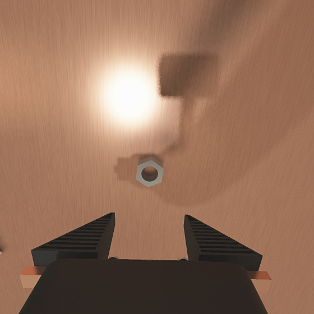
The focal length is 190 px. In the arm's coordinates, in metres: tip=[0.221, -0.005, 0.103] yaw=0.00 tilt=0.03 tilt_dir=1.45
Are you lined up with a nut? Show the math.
Nut: pixel (147, 178)
Going straight down, the gripper lands at: (151, 166)
Offset right in the picture ≈ -0.004 m
Offset up in the picture ≈ -0.014 m
Picture right, in the arm's axes = (cos(yaw), sin(yaw)) = (cos(0.00), sin(0.00)) = (1.000, 0.000)
Picture up, in the arm's axes = (-sin(yaw), cos(yaw)) = (0.000, 1.000)
Move = offset right × picture right + offset up × picture up = -0.004 × (1.000, 0.000) + (-0.014) × (0.000, 1.000) = (-0.004, -0.014) m
New position = tip + move = (0.221, -0.005) + (-0.004, -0.014) = (0.217, -0.019) m
Length of the move = √((-0.004)² + (-0.014)²) = 0.015 m
Lined up (within 0.02 m)? 0.015 < 0.02, so yes
